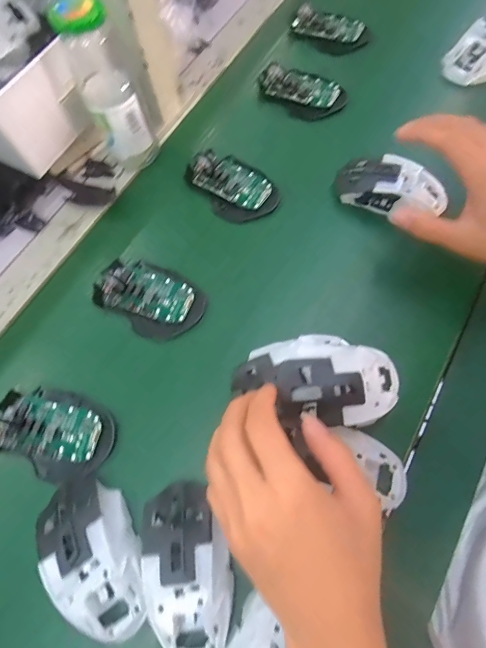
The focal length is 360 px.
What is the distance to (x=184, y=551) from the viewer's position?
10.64 inches

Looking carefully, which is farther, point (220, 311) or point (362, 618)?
point (220, 311)

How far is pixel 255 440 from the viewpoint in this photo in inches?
8.40

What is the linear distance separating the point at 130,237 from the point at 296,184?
242 mm

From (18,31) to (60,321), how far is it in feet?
0.938

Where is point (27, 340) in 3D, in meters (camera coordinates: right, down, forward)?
(-0.238, 0.018, 0.396)

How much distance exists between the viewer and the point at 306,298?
0.455m

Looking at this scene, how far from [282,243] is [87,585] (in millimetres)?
378

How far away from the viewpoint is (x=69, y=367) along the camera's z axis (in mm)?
400

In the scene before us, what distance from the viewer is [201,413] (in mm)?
431

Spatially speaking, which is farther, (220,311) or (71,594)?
(220,311)

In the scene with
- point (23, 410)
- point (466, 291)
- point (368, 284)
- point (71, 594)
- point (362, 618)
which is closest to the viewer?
point (362, 618)

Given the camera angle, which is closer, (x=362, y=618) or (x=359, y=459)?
(x=362, y=618)

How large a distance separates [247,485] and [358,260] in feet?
0.975

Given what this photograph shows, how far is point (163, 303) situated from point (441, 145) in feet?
0.926

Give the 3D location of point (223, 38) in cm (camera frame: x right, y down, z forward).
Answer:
(-2.8, -42.2, 52.4)

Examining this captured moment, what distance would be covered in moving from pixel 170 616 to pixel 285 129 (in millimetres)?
527

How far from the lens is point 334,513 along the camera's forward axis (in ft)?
0.646

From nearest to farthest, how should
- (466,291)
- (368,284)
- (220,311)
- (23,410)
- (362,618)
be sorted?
(362,618) < (23,410) < (466,291) < (368,284) < (220,311)

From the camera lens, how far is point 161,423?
0.408 metres

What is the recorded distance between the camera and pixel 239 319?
0.471m

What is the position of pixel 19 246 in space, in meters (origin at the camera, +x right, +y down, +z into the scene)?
(-0.258, -0.090, 0.410)

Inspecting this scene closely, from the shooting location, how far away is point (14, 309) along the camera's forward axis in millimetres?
387
